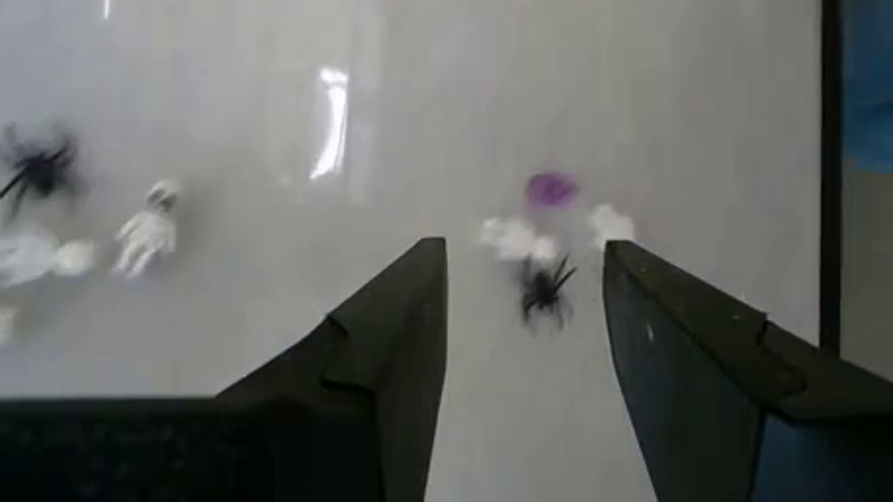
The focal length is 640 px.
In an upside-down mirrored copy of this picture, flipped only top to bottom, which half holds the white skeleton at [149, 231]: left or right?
left
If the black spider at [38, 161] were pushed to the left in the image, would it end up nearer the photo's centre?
no
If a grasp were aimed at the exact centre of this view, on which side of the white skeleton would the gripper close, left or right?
right
